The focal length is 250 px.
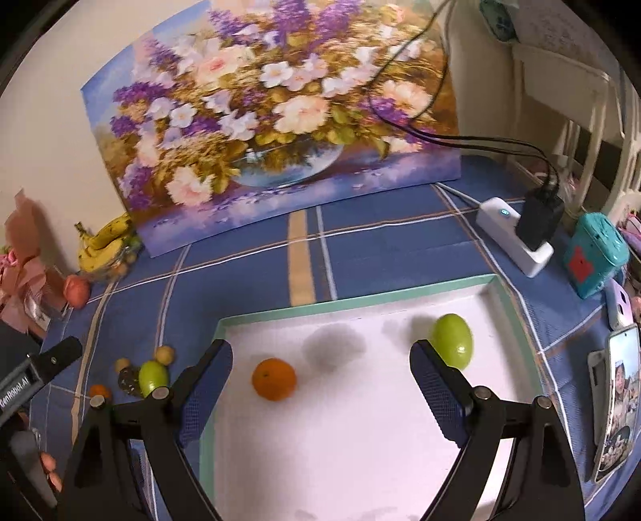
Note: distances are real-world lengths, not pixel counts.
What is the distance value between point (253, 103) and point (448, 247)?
31.5 centimetres

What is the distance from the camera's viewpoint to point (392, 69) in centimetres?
23.8

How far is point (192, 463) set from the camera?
16.9cm

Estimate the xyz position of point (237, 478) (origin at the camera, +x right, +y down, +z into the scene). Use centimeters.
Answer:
(-7.4, 18.3, 15.6)

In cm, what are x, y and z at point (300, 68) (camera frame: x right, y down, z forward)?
(-2.4, -27.1, 23.8)

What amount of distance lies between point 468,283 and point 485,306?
3.5 cm

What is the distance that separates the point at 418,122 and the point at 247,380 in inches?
15.61

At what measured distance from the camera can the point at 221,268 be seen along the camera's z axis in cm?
32.5

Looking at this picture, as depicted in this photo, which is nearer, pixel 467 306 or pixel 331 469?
pixel 331 469

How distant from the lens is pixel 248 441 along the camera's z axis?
0.180 metres

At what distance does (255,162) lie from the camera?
318 millimetres

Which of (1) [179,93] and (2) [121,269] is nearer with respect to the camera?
(1) [179,93]

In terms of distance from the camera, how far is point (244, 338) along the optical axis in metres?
0.248

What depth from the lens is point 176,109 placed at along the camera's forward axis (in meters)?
0.250

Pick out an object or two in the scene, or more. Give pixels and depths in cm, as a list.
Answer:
- tray [361,301]: 22.1 cm

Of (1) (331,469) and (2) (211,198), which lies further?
(2) (211,198)

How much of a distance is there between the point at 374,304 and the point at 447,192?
0.242 m

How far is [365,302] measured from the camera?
22.2 centimetres
